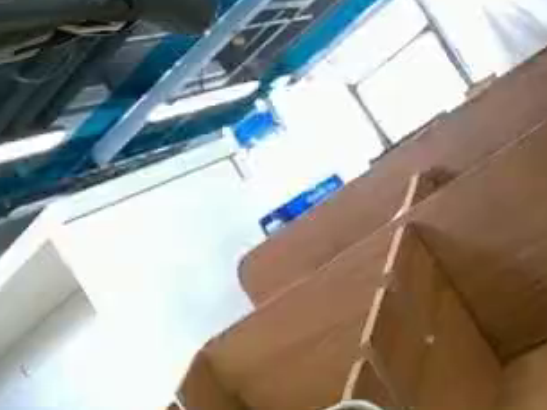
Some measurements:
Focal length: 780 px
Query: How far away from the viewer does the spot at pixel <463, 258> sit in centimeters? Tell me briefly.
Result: Approximately 21.8 cm.
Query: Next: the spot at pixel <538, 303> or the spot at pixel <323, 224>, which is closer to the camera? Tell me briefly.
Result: The spot at pixel <538, 303>, by the look of it.
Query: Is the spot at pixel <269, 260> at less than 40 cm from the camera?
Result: Yes
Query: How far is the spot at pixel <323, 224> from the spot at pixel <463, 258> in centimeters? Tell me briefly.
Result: The distance is about 6.2 cm.
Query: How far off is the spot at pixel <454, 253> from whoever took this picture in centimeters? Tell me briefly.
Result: Estimated at 21.9 cm.
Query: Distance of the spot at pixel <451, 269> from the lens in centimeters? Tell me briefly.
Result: Looks like 22.1 cm.
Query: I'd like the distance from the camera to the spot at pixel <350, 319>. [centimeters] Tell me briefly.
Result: About 25.0 cm.
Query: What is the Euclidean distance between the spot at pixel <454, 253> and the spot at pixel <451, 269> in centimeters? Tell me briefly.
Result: Best guess: 0.5 cm.
